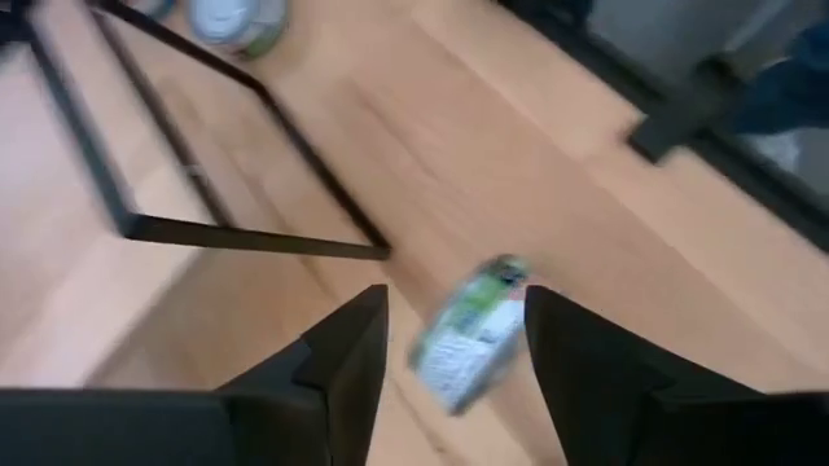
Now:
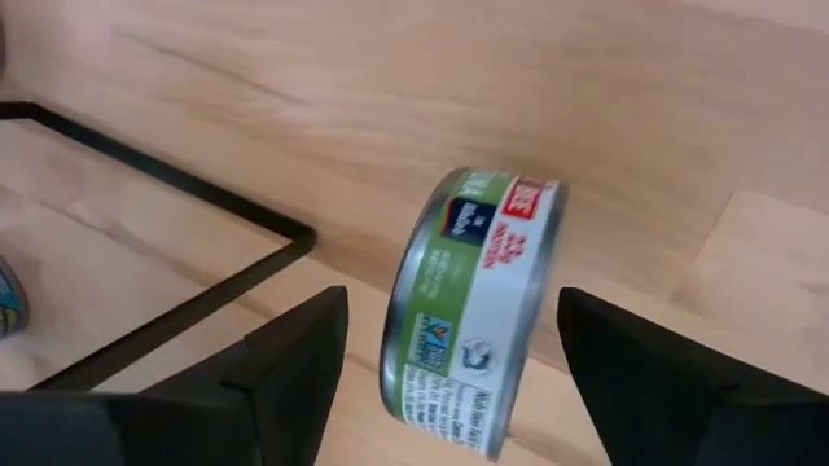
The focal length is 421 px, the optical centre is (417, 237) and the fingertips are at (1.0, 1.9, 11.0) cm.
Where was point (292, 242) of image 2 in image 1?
[372, 246]
